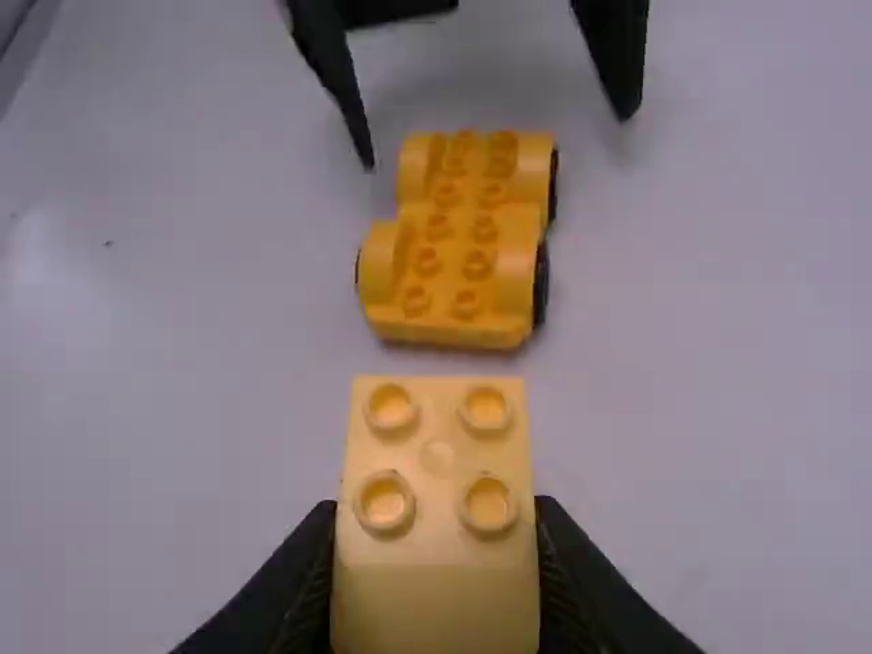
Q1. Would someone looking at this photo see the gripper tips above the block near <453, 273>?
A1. No.

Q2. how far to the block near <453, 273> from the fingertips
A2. 9.7 centimetres.

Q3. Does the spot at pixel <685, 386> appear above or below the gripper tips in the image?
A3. Above.

